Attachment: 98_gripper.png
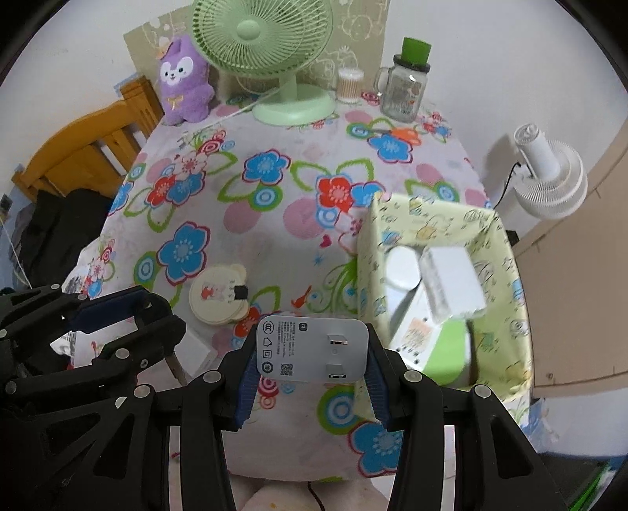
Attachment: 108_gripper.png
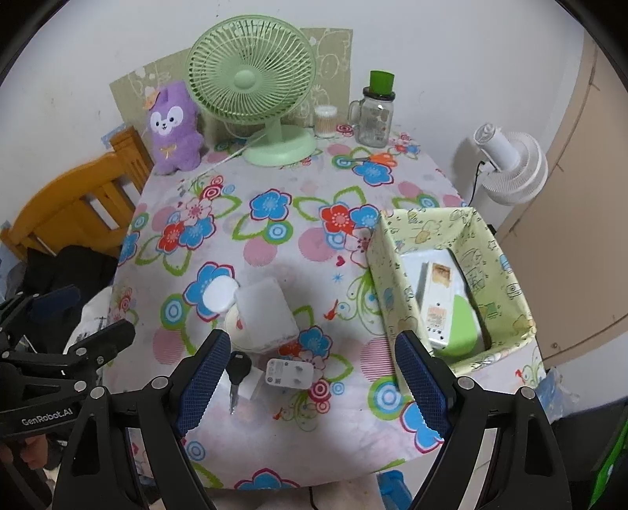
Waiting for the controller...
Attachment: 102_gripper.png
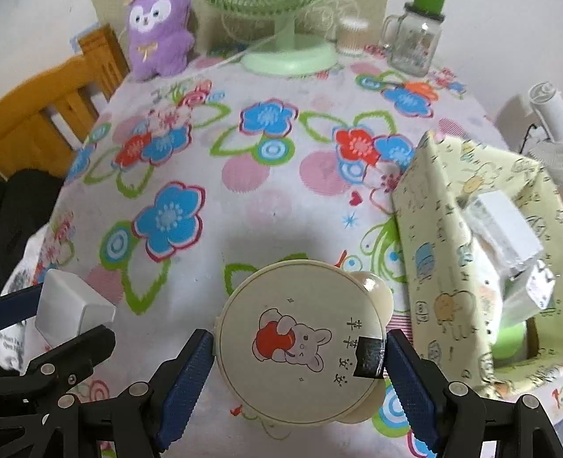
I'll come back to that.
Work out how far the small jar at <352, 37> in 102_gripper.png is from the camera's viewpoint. I'd say 411mm.
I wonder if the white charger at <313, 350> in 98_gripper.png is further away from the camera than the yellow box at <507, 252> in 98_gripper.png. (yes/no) No
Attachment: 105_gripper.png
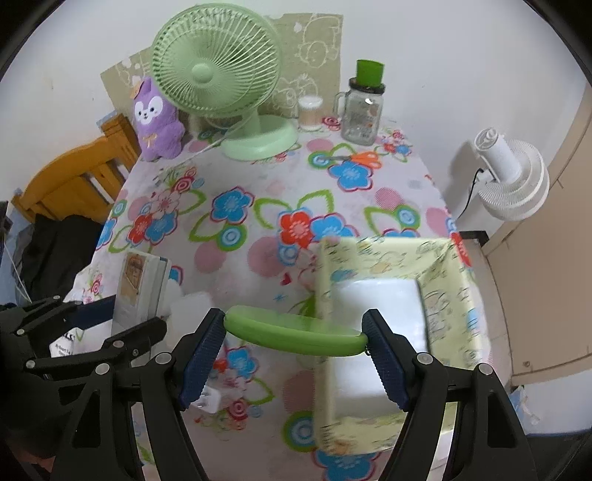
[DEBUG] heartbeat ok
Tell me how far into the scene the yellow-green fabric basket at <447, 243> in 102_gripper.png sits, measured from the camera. The camera is 149mm from the yellow-green fabric basket at <447, 243> in 102_gripper.png.
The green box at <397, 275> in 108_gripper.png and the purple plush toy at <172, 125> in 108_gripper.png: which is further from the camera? The purple plush toy, by depth.
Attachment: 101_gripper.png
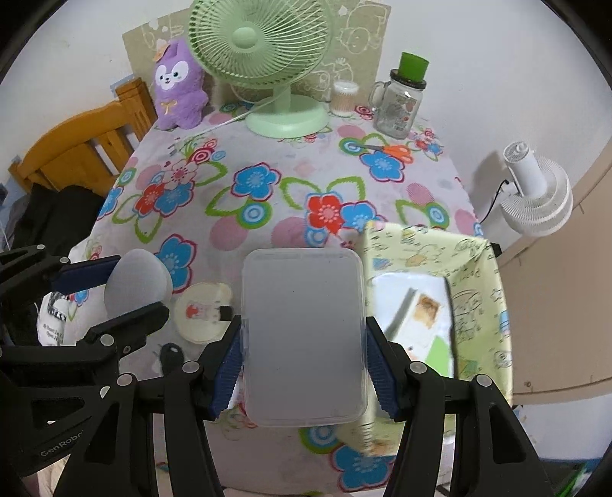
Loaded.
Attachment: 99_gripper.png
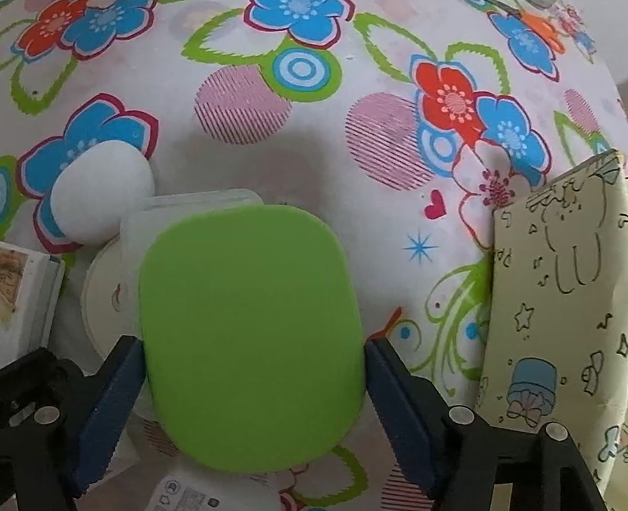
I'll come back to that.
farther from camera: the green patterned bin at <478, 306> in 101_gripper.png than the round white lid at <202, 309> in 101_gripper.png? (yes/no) No
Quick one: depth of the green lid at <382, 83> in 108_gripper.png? That's 374mm.
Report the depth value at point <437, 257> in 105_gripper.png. The depth is 223mm.
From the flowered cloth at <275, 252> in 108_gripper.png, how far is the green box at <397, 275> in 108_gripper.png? The distance is about 193mm.
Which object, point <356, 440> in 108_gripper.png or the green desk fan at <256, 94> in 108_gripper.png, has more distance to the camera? The green desk fan at <256, 94> in 108_gripper.png is the farther one.
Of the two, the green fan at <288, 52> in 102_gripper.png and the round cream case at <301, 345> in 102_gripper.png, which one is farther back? The green fan is more distant.
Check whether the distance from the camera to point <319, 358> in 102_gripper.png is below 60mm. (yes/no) No
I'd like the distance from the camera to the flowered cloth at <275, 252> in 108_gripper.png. Somewhere near 360mm.
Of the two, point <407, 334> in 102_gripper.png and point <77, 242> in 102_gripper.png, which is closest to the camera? Point <407, 334> in 102_gripper.png.
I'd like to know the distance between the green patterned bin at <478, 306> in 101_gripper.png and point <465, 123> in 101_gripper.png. Looks like 583mm.
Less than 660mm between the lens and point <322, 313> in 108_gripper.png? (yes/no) Yes
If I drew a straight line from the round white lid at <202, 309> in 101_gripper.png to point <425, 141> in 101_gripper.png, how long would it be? The distance is about 532mm.
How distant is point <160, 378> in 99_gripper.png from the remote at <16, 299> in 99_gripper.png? 83mm
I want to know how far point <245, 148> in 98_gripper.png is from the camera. About 375mm from the camera.
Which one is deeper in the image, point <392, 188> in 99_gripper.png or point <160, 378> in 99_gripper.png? Point <392, 188> in 99_gripper.png is further.
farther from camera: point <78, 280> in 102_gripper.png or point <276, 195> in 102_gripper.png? That would be point <276, 195> in 102_gripper.png.
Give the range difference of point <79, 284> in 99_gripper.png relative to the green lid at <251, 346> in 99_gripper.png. By about 38mm.
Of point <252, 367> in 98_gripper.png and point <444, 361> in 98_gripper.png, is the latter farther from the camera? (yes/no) Yes
